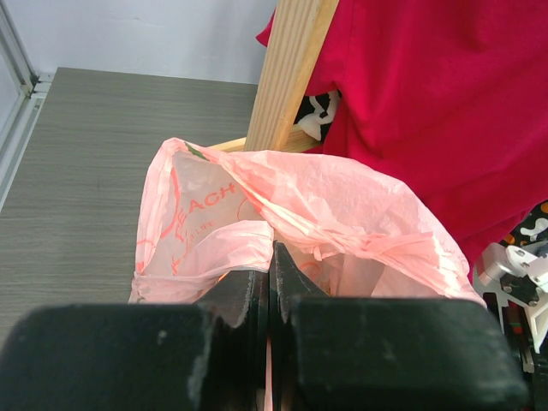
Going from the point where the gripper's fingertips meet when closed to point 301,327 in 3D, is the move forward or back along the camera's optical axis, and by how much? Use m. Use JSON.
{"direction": "back", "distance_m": 0.112}

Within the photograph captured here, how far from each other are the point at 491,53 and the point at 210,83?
49.1 centimetres

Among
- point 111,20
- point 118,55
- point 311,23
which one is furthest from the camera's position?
point 118,55

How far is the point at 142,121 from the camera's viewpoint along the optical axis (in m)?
0.58

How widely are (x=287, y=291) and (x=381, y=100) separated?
0.40m

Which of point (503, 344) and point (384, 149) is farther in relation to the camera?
point (384, 149)

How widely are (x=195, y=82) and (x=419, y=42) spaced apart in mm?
437

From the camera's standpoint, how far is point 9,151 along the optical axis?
0.52m

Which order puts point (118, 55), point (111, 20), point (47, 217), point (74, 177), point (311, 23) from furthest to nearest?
point (118, 55) > point (111, 20) > point (74, 177) > point (47, 217) > point (311, 23)

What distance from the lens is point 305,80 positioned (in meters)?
0.26

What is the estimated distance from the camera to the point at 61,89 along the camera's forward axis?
585 mm

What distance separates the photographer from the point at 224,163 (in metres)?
0.27

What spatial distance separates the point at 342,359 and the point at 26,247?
19.73 inches

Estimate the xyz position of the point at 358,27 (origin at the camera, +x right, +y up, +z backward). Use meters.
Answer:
(0.099, 0.213, -0.396)

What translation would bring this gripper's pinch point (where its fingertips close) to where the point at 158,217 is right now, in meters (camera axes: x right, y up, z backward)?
(-0.080, 0.011, -0.093)

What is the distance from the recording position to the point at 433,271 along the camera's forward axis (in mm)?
208

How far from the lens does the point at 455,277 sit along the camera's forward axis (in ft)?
0.68

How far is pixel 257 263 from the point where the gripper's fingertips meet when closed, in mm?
34

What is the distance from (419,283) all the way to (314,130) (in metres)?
0.40

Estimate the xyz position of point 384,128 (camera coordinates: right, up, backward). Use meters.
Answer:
(0.149, 0.107, -0.457)

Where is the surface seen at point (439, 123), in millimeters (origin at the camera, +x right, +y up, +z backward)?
(207, 105, -418)

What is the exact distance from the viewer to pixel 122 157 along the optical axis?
0.53m

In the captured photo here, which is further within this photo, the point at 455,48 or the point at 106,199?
the point at 106,199

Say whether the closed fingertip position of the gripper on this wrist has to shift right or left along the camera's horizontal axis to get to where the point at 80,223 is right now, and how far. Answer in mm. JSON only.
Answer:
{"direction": "left", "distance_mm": 258}

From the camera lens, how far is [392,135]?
45.9 centimetres

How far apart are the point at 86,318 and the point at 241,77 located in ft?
2.33
